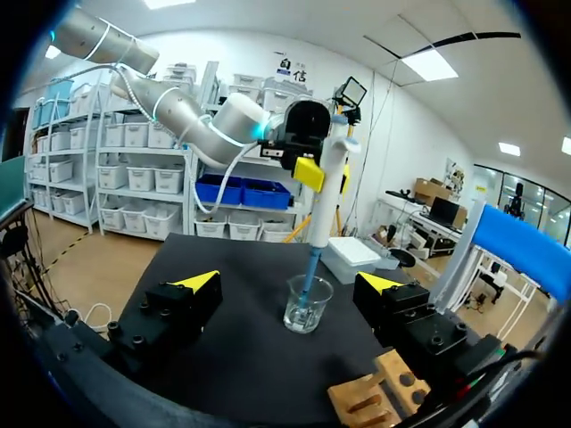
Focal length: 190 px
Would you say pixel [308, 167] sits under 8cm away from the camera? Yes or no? No
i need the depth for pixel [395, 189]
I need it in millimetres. 2700
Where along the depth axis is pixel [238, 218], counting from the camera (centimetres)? 195.6
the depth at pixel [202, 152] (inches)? 14.4
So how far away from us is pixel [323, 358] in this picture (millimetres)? 208
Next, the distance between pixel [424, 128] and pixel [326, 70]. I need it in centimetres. 207.9
